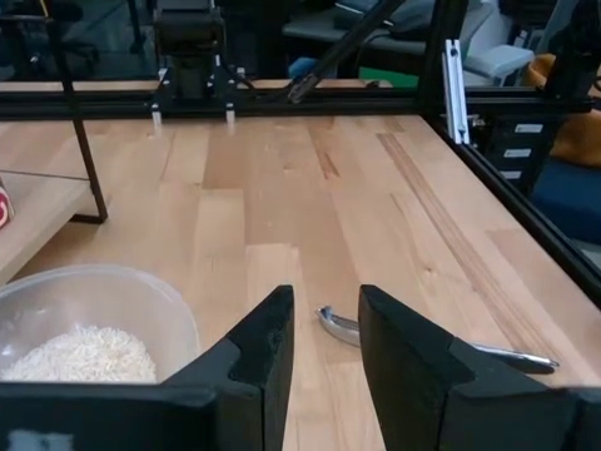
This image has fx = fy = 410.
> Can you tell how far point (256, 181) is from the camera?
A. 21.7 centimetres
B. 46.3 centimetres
B. 46.3 centimetres
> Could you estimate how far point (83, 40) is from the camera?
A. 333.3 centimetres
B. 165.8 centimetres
A. 333.3 centimetres
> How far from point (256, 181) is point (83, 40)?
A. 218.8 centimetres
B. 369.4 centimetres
B. 369.4 centimetres
